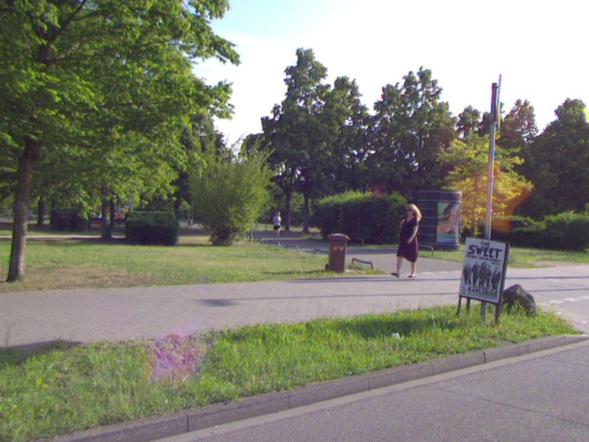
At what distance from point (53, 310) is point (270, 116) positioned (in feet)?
134

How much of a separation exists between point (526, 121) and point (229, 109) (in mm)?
46972

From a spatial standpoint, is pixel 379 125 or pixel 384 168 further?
pixel 379 125

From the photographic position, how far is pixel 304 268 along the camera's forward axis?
1538cm

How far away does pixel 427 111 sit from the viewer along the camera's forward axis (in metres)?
49.4

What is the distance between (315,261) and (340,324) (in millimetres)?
10198

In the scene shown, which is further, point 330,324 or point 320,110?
point 320,110

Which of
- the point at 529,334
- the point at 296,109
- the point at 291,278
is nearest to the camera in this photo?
the point at 529,334

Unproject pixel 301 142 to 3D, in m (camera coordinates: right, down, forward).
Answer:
(0.48, -5.50, 45.51)

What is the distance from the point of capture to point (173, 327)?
7.40 meters

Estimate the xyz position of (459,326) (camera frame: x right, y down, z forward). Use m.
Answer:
(2.21, 1.36, 8.37)

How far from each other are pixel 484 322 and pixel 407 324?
47.4 inches

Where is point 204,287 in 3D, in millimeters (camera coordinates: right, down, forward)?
(-1599, 1124, 11024)

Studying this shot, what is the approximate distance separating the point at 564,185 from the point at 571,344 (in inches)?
2285

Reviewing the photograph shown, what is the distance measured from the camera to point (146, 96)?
40.6 feet

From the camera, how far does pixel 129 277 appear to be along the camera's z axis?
12.2m

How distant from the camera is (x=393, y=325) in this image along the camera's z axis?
27.2 feet

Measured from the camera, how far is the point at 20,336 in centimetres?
655

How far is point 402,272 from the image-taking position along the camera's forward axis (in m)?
15.4

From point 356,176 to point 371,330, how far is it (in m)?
42.7

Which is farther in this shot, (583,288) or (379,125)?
(379,125)

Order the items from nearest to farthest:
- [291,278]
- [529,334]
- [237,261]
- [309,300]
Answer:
[529,334] → [309,300] → [291,278] → [237,261]

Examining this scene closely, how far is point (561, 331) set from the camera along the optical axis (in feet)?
28.2
